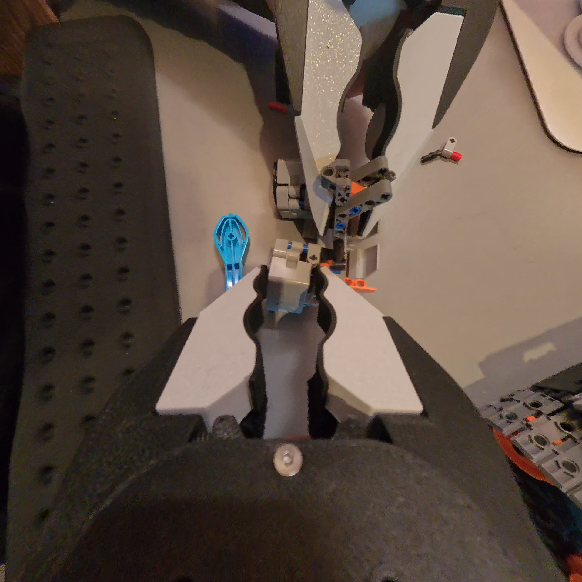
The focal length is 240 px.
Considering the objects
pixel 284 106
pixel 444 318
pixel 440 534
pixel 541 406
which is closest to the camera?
pixel 440 534

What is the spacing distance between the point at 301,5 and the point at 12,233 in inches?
8.33

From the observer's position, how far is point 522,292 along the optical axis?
185mm

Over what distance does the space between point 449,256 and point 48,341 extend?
0.282 m

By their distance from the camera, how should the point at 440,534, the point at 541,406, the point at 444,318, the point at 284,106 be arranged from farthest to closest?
the point at 284,106
the point at 444,318
the point at 541,406
the point at 440,534

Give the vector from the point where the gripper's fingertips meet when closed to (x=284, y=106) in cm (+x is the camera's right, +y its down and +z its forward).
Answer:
(-0.6, -14.6, 6.0)

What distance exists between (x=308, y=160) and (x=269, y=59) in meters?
0.181

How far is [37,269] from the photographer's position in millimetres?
160

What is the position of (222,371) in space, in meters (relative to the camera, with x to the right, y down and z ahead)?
(-0.020, 0.024, 0.072)

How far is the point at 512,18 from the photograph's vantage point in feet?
0.805

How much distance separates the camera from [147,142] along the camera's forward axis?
19.1 centimetres

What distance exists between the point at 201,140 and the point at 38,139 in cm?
11.6

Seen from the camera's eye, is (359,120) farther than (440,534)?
Yes

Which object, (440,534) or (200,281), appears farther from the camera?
(200,281)

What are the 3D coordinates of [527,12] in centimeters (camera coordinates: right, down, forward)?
(24.0, -28.2, 24.8)

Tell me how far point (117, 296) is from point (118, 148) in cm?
11.3

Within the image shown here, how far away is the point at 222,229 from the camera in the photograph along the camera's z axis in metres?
0.187

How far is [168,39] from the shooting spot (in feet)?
0.760

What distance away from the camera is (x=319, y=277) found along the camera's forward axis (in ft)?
0.414

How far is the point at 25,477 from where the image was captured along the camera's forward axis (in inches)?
5.25

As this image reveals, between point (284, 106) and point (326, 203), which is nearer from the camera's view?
point (326, 203)

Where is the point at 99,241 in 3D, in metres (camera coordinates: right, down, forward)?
(-0.130, -0.034, 0.165)

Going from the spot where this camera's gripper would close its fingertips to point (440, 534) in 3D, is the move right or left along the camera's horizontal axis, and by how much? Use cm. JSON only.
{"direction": "right", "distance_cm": 2.4}

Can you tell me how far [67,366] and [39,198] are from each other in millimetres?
121

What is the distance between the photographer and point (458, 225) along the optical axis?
0.197 meters

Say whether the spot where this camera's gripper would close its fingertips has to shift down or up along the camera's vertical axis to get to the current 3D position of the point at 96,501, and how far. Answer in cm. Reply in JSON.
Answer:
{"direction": "down", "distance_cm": 5.5}

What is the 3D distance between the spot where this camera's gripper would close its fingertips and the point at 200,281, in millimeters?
74
